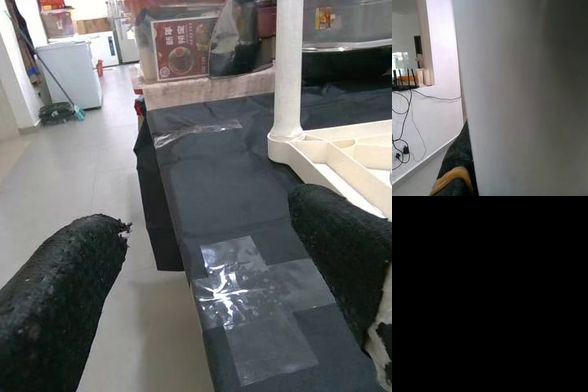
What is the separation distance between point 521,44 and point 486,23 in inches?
0.49

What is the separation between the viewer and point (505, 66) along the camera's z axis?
52 mm

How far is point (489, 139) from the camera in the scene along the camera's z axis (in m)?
0.060

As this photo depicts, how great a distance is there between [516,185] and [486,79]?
0.134 ft

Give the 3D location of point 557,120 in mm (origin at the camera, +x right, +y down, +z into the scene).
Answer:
(22, 7, 51)

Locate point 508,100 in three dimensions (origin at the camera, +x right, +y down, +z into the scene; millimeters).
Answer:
(6, 1, 54)

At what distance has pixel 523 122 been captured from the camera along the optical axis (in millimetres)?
54

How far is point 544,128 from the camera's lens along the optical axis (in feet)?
0.174

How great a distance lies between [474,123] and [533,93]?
25 millimetres

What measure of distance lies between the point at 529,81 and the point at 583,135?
0.025 m

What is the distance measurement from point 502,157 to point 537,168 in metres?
0.013

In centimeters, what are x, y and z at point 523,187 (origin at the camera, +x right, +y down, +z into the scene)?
(1.3, 3.3, 6.1)

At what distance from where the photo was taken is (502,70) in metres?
0.052

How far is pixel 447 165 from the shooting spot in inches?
2.56

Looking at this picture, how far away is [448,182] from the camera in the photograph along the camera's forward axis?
5.6 cm

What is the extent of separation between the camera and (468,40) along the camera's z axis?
0.180 feet

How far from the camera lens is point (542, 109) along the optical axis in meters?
0.052

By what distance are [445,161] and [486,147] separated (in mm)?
20
